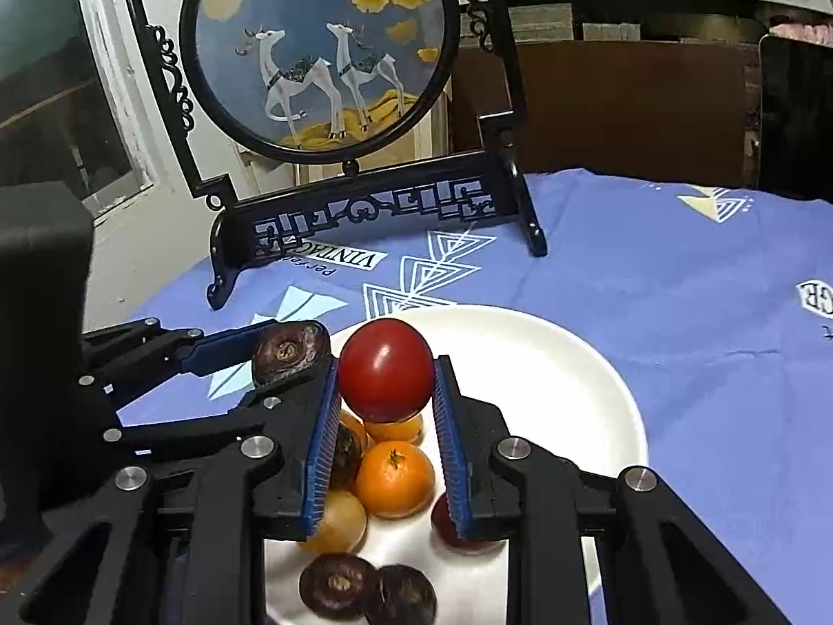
(1) Pulling the dark chestnut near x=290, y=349 toward the side edge of the photo it's closest to: right or left?
Solution: left
(2) If the only one of the dark chestnut and the red fruit near x=386, y=364 left unmoved is the one nearest the lens, is the red fruit near x=386, y=364 left unmoved?
Solution: yes
(3) Someone sharing the camera's viewpoint is told to glance toward the dark chestnut. With 12 o'clock straight ahead, should they glance nearer 9 o'clock or 3 o'clock?
Solution: 9 o'clock
(4) In 'the red fruit near x=386, y=364 is ___ the camera than the dark chestnut', which phrase, farther from or closer to, would make the sentence wrong?
Solution: farther from
(5) If this photo were cut into a left photo and a right photo, which one, left or right, would the white plate near x=558, y=393 mostly fit into?
Solution: right
